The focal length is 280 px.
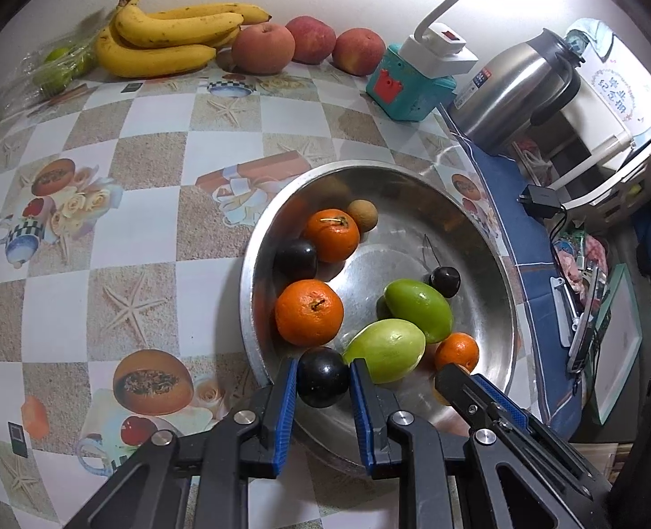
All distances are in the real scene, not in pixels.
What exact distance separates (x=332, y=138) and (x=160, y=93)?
7.44 inches

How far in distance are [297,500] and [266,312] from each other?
0.410ft

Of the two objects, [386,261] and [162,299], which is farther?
[386,261]

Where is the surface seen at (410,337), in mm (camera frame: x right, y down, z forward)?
(52, 43, 156)

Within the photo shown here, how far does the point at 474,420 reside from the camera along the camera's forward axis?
101 millimetres

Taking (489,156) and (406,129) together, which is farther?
(489,156)

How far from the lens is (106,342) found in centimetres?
12.5

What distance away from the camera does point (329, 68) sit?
320 mm

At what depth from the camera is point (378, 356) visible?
0.488ft

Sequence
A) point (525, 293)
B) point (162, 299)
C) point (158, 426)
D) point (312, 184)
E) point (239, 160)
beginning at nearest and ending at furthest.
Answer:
point (158, 426) → point (162, 299) → point (312, 184) → point (239, 160) → point (525, 293)

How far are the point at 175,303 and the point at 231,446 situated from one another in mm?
119

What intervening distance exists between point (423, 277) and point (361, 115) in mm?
198

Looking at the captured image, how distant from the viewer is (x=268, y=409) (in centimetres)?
7.5

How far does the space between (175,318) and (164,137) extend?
0.16 m

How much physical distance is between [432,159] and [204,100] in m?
0.26

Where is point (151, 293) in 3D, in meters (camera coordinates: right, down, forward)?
(-0.109, 0.016, 0.147)

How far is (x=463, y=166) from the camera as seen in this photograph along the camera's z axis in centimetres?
32.7

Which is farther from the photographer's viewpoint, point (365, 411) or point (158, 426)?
point (158, 426)

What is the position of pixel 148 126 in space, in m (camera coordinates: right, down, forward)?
(-0.156, -0.130, 0.187)

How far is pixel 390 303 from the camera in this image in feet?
0.61

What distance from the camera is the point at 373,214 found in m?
0.20

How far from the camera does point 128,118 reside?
0.18 meters

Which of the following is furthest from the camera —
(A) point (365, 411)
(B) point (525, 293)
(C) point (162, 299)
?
(B) point (525, 293)
